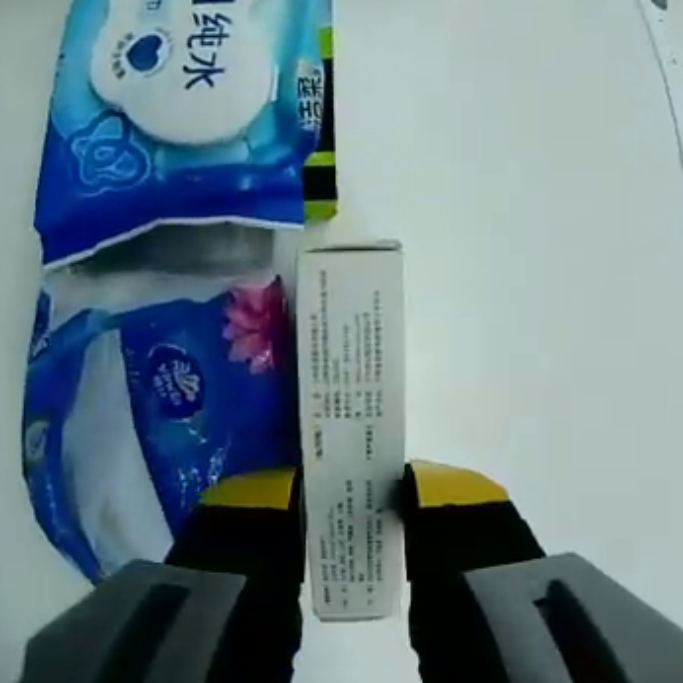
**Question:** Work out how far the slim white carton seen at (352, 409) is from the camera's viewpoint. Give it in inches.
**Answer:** Roughly 4.3 inches from the viewpoint.

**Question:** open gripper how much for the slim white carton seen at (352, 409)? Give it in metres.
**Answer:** Best guess: 0.028 metres.

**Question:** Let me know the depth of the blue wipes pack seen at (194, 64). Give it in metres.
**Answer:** 0.127 metres from the camera.

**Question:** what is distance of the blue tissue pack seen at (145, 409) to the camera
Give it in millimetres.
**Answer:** I'd say 99 millimetres.

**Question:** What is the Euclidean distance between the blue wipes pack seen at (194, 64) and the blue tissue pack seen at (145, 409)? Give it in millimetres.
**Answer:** roughly 116 millimetres

